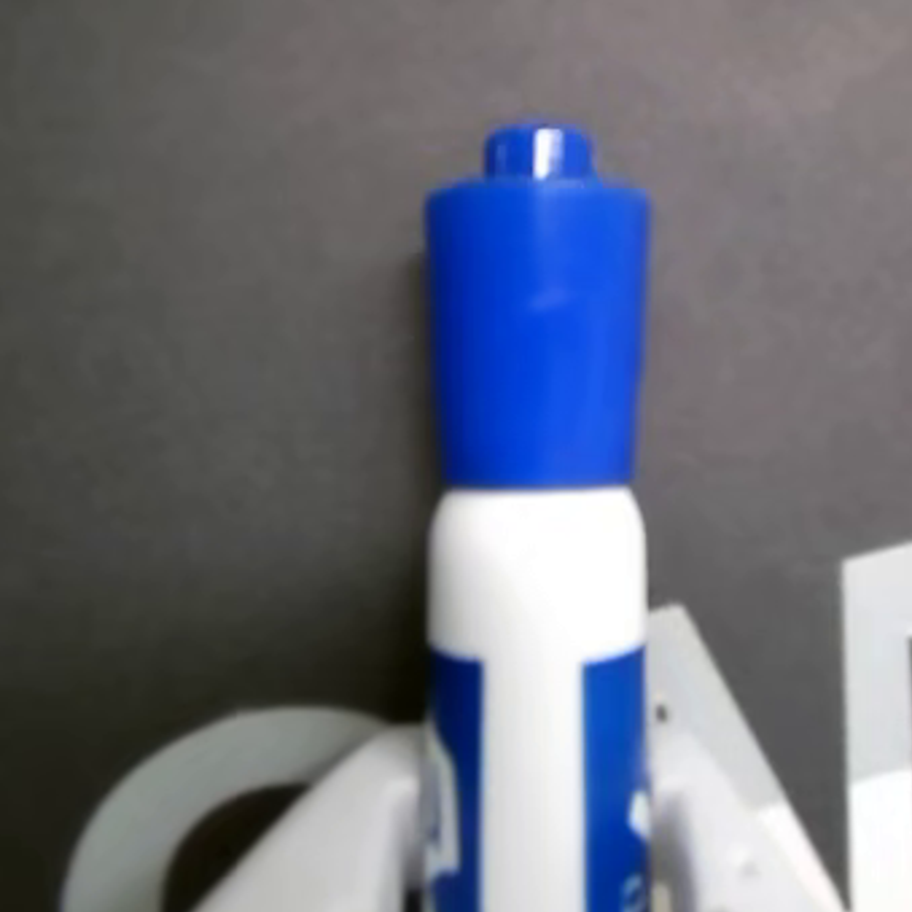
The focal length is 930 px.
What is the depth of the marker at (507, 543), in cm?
7.0
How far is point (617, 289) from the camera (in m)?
0.068
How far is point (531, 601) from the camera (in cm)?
6.5
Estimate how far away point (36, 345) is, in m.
0.081
